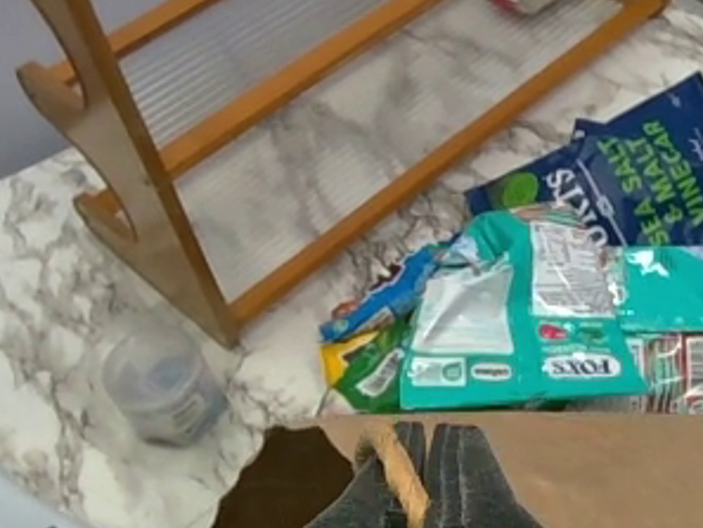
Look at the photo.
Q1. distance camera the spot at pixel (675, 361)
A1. 0.531 meters

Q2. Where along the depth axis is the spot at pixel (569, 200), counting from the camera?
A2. 0.611 meters

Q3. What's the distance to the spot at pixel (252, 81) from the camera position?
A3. 0.611 meters

